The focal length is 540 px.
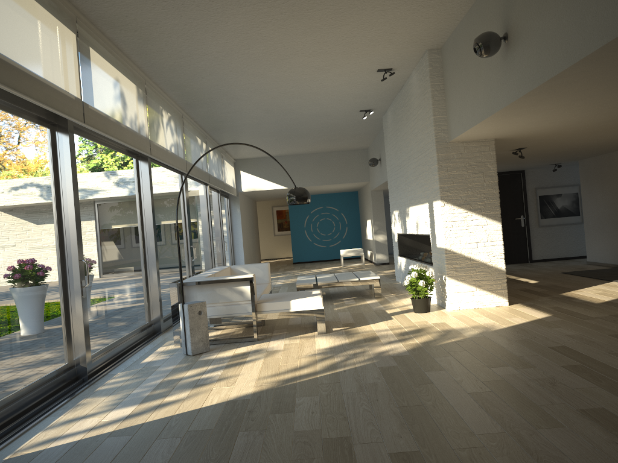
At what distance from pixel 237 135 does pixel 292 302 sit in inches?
234

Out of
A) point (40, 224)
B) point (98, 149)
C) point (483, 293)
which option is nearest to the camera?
point (40, 224)

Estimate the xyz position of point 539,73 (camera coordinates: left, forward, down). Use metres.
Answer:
(-1.62, 3.77, -1.07)

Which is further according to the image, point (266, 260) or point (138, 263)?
point (266, 260)

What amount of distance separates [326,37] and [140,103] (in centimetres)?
222

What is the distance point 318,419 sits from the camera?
301 centimetres

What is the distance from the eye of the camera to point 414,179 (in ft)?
24.6

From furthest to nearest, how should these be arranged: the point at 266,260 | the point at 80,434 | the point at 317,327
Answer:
the point at 266,260
the point at 317,327
the point at 80,434

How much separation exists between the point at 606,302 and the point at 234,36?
491cm

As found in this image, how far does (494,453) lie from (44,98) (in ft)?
11.7

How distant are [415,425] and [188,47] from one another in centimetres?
437

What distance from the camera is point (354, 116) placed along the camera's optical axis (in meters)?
9.70

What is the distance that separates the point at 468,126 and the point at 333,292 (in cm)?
419

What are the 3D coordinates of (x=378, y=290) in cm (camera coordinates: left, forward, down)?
(-101, 776, 95)

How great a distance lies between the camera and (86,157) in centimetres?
481

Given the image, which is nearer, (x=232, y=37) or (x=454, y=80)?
(x=232, y=37)

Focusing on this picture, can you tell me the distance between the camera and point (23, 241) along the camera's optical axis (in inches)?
149

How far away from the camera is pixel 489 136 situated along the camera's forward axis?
238 inches

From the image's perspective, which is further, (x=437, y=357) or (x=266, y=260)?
(x=266, y=260)

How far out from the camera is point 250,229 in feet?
52.7

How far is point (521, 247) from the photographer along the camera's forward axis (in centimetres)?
1124

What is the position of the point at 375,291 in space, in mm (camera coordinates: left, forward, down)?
(-958, 7756, 970)

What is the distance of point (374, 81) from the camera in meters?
7.41
